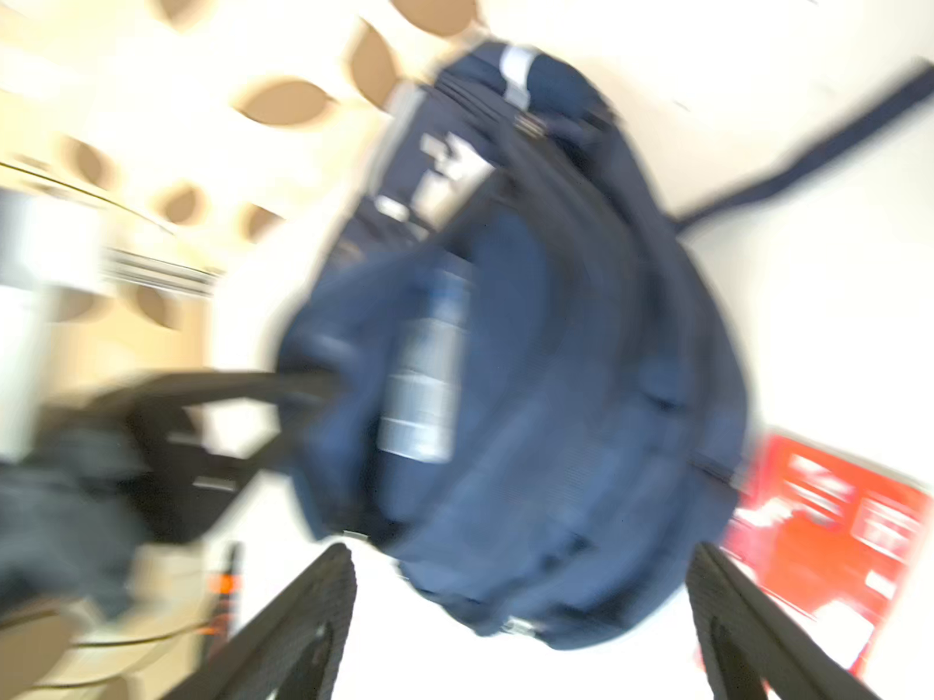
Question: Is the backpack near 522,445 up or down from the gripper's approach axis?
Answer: down

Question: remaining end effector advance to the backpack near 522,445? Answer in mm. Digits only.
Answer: 102

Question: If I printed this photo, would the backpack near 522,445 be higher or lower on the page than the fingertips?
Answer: higher

